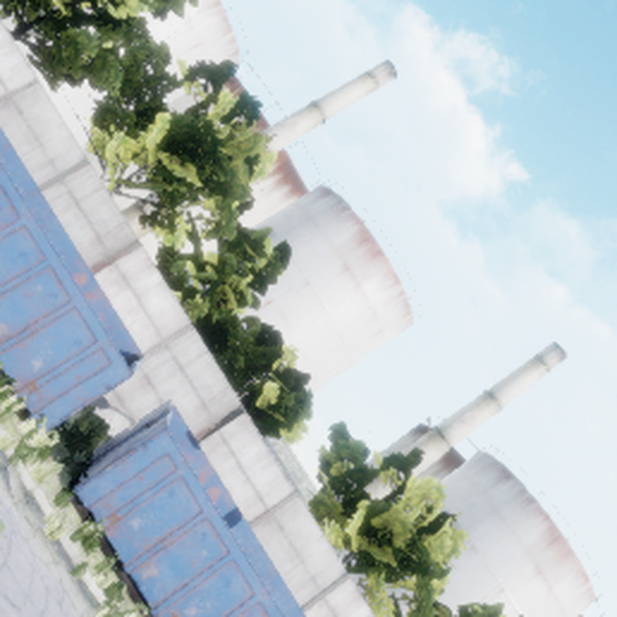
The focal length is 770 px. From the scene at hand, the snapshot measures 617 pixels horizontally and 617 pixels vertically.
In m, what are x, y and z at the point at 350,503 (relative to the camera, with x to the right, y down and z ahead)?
(1.51, 6.65, 28.84)

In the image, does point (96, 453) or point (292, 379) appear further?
point (292, 379)

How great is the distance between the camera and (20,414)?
16.1m

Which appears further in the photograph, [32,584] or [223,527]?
[223,527]

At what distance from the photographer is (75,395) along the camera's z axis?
1607 centimetres

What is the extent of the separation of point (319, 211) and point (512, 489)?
24881mm

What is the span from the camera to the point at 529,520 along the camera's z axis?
57607mm

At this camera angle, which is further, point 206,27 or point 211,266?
point 206,27

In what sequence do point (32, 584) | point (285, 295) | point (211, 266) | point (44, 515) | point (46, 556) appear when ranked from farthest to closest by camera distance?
point (285, 295) → point (211, 266) → point (44, 515) → point (46, 556) → point (32, 584)

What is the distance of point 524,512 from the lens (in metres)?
57.8

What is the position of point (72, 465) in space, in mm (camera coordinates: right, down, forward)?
(-5206, 3271, 17876)

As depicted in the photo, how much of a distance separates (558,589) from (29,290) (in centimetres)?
5133

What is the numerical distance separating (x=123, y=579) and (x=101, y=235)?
1008 cm

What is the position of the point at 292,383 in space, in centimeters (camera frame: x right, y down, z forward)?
(-54, 239, 2769)

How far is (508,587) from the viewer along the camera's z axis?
56.6 metres

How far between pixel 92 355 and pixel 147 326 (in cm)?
703

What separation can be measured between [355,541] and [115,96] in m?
17.1

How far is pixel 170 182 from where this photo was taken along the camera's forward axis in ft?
81.9

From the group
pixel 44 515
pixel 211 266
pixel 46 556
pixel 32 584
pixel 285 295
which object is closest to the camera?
pixel 32 584

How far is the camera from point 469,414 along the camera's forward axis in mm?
57737

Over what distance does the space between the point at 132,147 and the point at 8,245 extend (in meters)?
10.5

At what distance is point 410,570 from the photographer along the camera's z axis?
2819 cm

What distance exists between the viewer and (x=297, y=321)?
5375 centimetres
